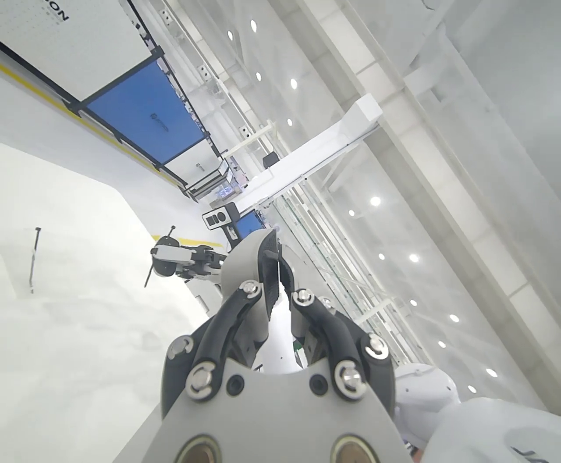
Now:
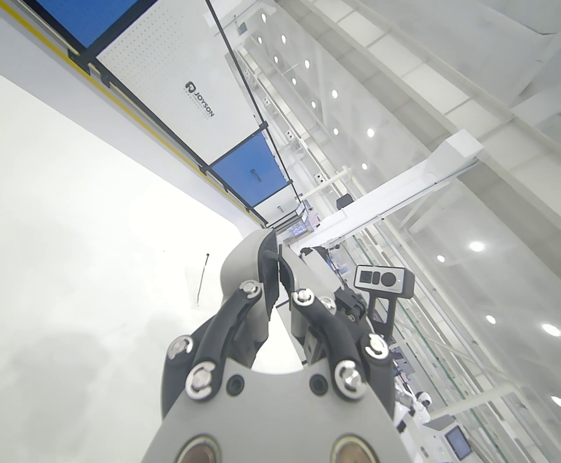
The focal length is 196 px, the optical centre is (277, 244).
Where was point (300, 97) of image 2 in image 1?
[212, 20]
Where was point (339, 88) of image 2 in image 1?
[257, 20]
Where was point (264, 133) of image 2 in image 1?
[160, 64]
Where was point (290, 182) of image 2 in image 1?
[207, 134]
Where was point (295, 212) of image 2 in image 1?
[218, 171]
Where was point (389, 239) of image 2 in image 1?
[312, 197]
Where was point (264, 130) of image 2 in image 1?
[159, 60]
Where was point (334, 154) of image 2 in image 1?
[258, 105]
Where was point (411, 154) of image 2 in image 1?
[330, 113]
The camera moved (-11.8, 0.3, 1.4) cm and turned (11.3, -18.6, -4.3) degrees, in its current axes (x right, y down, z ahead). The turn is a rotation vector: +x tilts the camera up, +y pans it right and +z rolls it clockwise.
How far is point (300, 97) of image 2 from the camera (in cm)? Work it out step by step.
In image 1: (212, 20)
Lens distortion: small
Without the rotation = (212, 20) rotated by (-11.3, 18.6, 4.3) degrees = (295, 98)
Shift in x = 295 - 300 = -5 px, too small to triangulate
Depth ≈ 541.2 cm
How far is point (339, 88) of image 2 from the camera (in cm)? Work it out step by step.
In image 1: (257, 20)
Lens distortion: small
Without the rotation = (257, 20) rotated by (-11.3, 18.6, 4.3) degrees = (333, 90)
Shift in x = 333 - 339 = -6 px, too small to triangulate
Depth ≈ 448.1 cm
